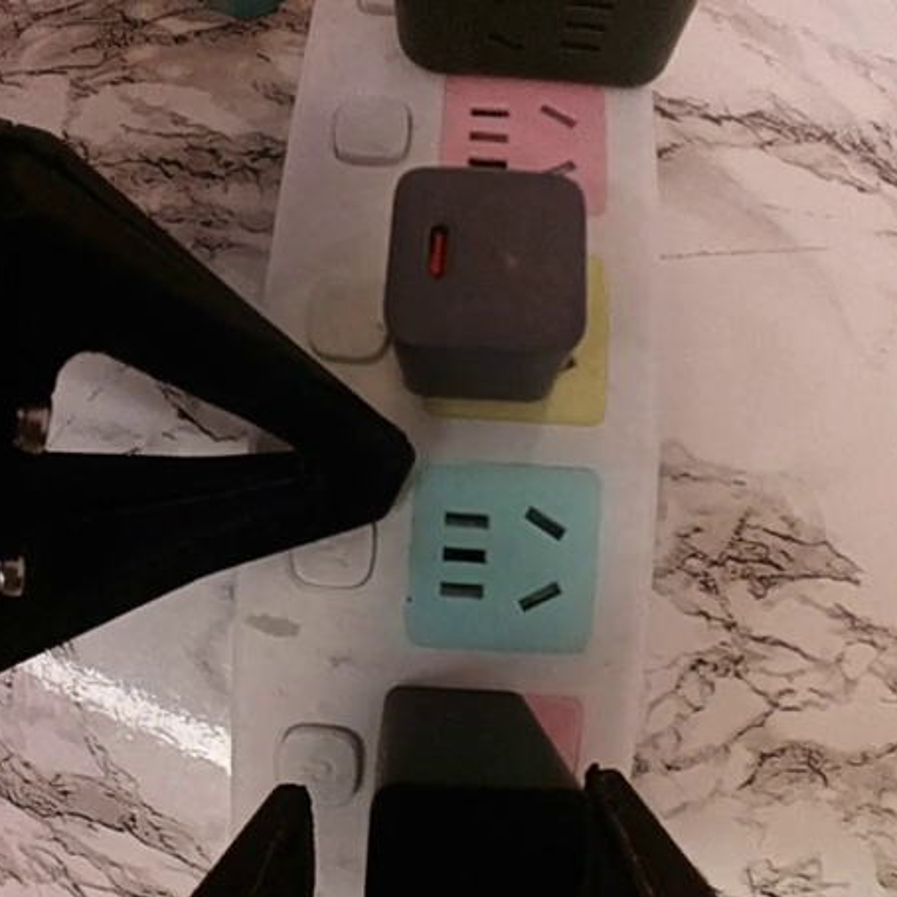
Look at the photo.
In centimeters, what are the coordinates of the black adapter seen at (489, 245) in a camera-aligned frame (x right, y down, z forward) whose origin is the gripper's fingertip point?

(0.7, -8.3, -0.2)

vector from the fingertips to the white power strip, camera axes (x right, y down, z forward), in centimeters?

(-2.0, -2.0, 2.7)

